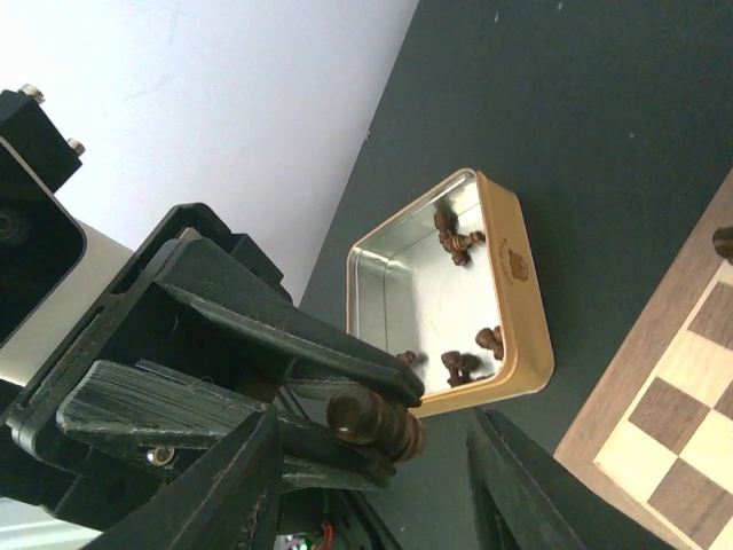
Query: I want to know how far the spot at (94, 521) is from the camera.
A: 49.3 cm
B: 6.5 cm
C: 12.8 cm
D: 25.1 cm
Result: C: 12.8 cm
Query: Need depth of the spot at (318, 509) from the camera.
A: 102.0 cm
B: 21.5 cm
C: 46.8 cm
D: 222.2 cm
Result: C: 46.8 cm
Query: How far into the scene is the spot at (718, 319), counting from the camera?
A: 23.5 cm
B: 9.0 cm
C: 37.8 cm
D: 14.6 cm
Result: A: 23.5 cm
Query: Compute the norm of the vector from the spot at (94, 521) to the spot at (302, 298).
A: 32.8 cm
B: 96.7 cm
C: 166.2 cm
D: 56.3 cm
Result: D: 56.3 cm
